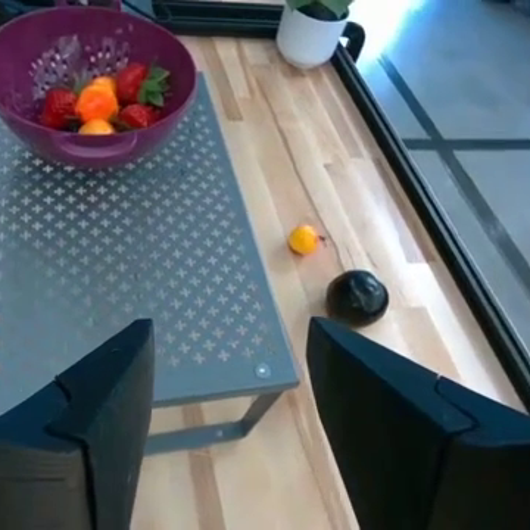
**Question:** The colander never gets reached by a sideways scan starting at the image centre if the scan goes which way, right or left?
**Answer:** right

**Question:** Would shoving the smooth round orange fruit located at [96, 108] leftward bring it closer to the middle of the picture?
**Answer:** no

